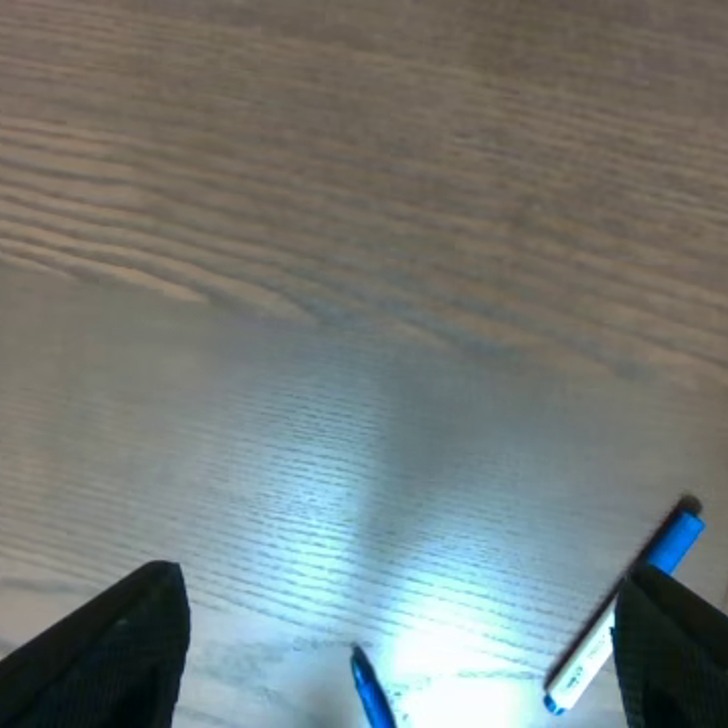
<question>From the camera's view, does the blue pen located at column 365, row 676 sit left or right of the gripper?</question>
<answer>Left.</answer>
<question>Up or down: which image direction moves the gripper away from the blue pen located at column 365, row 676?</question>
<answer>Up.</answer>
